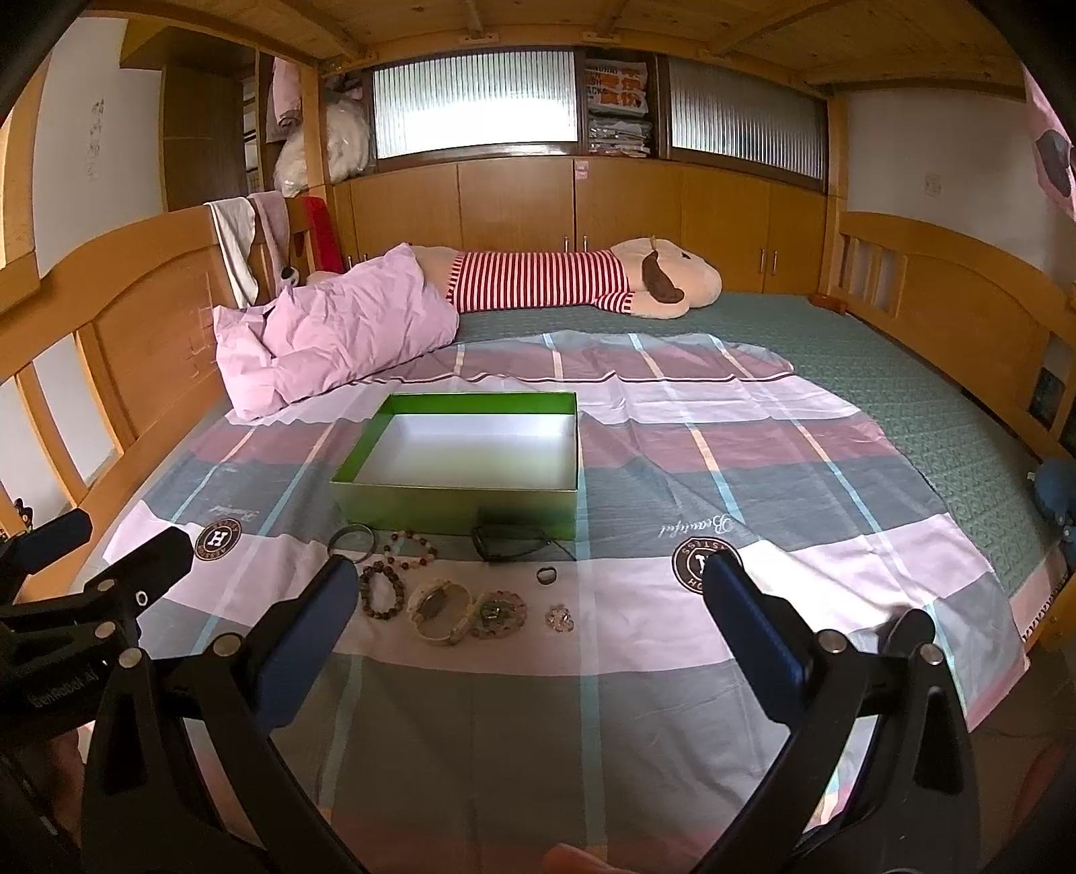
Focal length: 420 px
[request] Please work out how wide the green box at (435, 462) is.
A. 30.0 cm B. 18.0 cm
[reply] A
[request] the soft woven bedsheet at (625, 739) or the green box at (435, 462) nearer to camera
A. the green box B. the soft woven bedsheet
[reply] B
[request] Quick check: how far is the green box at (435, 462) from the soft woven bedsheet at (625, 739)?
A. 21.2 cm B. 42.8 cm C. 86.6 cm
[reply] B
